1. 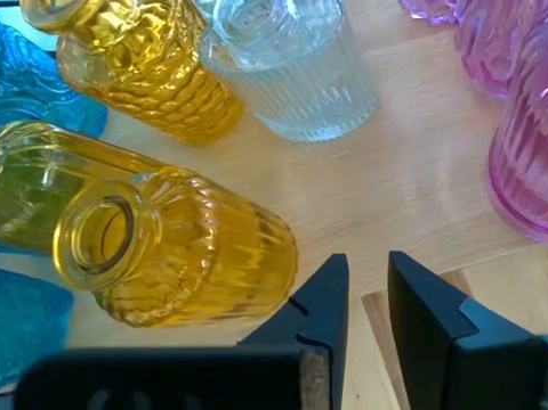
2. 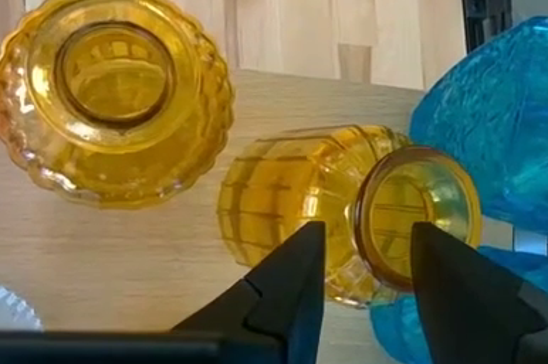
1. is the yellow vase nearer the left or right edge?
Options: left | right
left
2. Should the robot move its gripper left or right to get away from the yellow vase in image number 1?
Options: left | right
right
